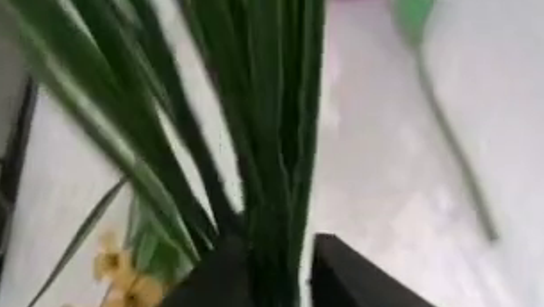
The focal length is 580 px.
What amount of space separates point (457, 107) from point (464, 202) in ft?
0.279

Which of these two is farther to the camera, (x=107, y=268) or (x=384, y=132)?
(x=384, y=132)

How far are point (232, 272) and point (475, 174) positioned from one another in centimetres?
30.2

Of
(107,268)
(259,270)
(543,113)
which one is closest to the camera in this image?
(259,270)

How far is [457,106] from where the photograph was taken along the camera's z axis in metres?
0.404

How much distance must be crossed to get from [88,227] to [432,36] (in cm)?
30.1

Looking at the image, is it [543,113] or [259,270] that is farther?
[543,113]

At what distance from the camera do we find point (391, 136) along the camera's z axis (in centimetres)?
39.4

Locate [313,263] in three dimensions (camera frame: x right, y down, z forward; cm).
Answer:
(0.7, 1.8, 9.6)

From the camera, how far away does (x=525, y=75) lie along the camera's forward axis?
41.6 centimetres

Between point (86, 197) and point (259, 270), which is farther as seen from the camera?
point (86, 197)

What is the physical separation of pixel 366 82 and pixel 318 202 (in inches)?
4.82

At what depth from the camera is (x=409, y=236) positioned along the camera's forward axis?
33.3cm

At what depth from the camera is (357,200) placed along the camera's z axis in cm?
35.8

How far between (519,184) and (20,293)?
309 mm

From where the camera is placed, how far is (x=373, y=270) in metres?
0.088

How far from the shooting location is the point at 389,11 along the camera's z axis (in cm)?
50.3

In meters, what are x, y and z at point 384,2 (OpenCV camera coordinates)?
(0.097, -0.132, 0.515)

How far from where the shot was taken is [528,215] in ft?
1.085

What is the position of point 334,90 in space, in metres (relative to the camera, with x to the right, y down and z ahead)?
(0.046, -0.048, 0.442)

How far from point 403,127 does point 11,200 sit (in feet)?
0.937

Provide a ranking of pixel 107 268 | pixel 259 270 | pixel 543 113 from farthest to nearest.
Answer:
1. pixel 543 113
2. pixel 107 268
3. pixel 259 270

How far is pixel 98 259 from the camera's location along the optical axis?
32.1 centimetres
